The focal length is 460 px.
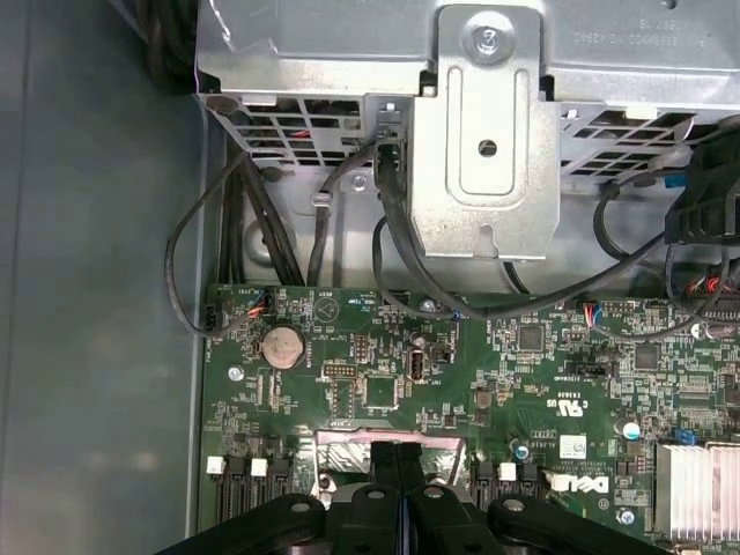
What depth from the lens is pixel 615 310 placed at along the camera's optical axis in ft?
0.748

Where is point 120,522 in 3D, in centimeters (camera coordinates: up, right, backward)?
(-8.4, -8.7, -16.0)

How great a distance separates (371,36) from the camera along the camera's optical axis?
15.1 centimetres

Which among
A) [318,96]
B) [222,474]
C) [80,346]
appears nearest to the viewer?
[80,346]

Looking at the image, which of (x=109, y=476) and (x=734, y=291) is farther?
(x=734, y=291)

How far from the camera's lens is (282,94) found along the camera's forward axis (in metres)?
0.155

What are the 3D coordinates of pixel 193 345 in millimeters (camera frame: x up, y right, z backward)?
(-30, -84, -221)

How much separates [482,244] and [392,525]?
0.292 ft

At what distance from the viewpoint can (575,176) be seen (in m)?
0.237

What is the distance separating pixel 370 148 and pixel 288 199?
0.069m

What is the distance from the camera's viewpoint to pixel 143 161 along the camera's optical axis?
0.167 metres

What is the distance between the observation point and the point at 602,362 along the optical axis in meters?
0.227

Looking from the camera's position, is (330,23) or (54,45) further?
(330,23)

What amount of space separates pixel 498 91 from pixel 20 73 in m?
0.133

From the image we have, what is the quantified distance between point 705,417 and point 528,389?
0.293 ft

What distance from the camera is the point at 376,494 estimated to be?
0.112 m

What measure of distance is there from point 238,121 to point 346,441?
0.505 ft

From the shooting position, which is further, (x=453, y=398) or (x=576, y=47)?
(x=453, y=398)

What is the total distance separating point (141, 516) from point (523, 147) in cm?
19.4

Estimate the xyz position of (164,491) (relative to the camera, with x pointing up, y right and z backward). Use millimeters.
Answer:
(-90, -87, -195)

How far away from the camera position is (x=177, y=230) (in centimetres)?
19.2

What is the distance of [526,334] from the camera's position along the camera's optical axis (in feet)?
0.748

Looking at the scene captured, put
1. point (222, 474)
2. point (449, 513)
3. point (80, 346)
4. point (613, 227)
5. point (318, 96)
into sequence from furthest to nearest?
point (613, 227)
point (222, 474)
point (318, 96)
point (80, 346)
point (449, 513)
